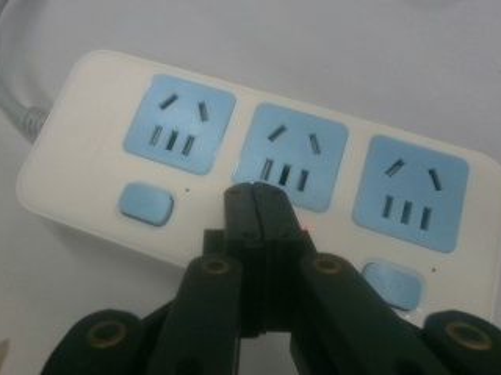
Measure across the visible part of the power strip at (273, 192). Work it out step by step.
True size: about 16.4 cm
Opposite edges: (42, 129), (499, 254)
Size in the image = sqrt((499 - 42)^2 + (254 - 129)^2) = 474 px
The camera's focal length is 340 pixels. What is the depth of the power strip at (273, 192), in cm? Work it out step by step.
Distance from the camera = focal length * true size / size in the image = 340 * 16.4 / 474 = 11.8 cm
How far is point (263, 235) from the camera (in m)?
0.076
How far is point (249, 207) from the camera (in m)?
0.086
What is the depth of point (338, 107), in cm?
15.6
